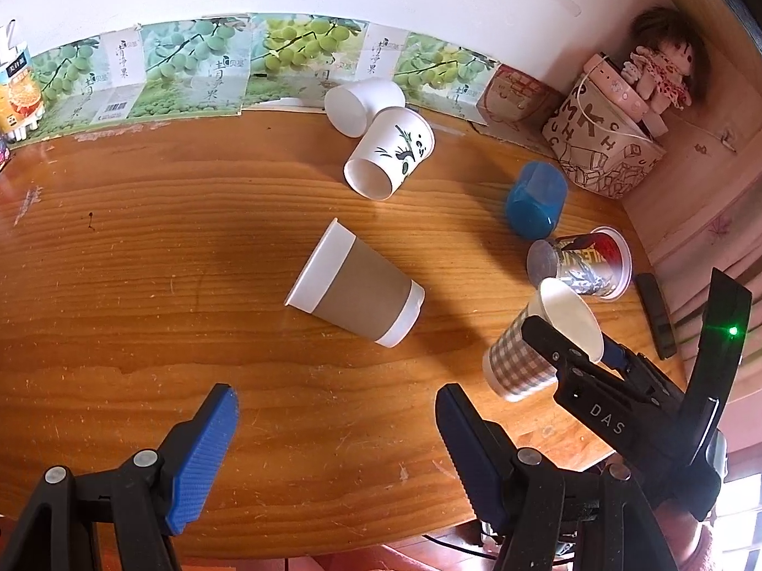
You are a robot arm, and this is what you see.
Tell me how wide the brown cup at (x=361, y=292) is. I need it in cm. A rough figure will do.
6 cm.

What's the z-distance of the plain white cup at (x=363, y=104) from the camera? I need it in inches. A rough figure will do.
13 in.

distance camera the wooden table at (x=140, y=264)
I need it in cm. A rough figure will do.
25 cm.

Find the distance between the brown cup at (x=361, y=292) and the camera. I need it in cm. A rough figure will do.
22 cm.

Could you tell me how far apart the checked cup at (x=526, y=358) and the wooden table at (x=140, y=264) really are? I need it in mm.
310 mm.

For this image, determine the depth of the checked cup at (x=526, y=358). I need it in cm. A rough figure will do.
20 cm.

